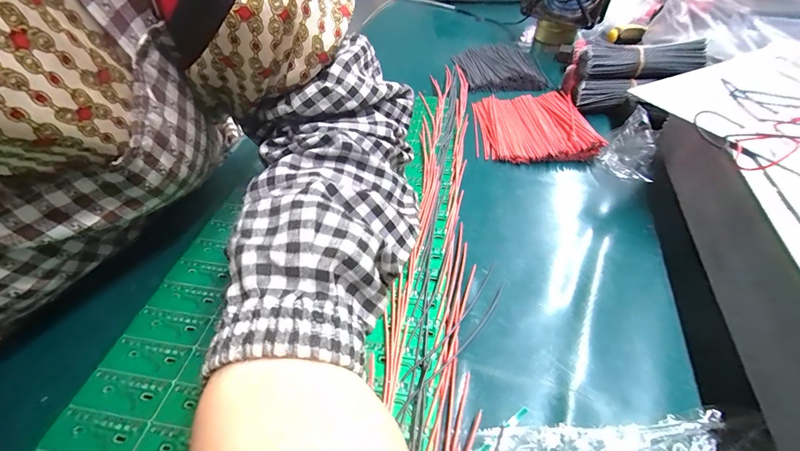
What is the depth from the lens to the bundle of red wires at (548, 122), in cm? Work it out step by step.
Edge pixels: (482, 145), (606, 140)
Physical span across the line of sight: about 13.4 cm
Span in the image = sqrt((606 - 482)^2 + (145 - 140)^2) = 124 px
Focal length: about 350 px
Distance = focal length * physical span / span in the image = 350 * 13.4 / 124 = 37.8 cm
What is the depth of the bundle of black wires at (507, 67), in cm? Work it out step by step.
Edge pixels: (452, 58), (549, 87)
Physical span across the line of sight: about 14.0 cm
Span in the image = sqrt((549 - 452)^2 + (87 - 58)^2) = 101 px
Distance = focal length * physical span / span in the image = 350 * 14.0 / 101 = 48.5 cm
